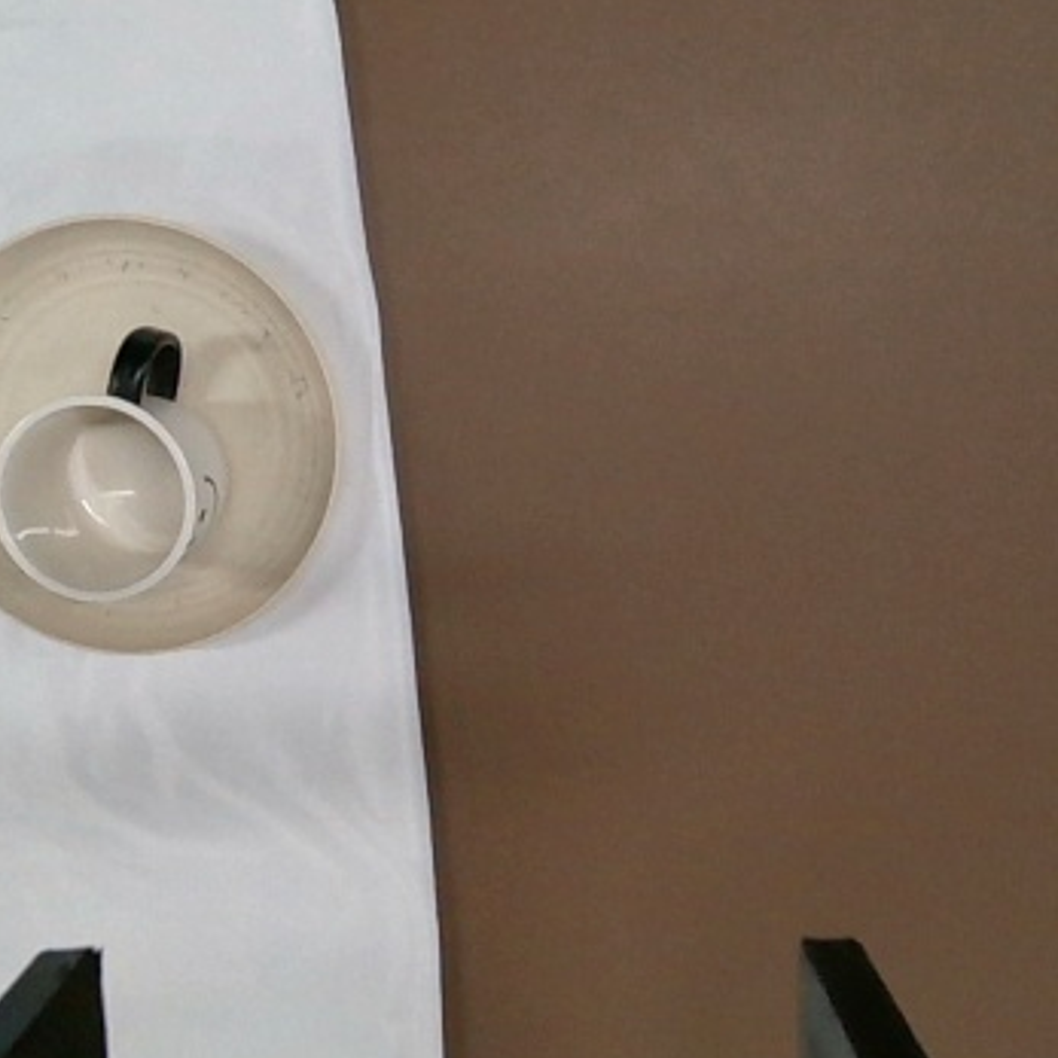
Which one is the better candidate to be covered up by placing the other over it, the plate seen at (25, 333) or the cup seen at (108, 483)?
Answer:
the cup
Suppose a life-size photo of the plate seen at (25, 333) is scaled to the real-world size of the cup seen at (108, 483). Does it get enlarged?
Answer:
no
Imagine arms parked at each side of the frame. Which arm, left or right, would need to stretch more to reach the handle seen at (147, 361)?
Answer:
right
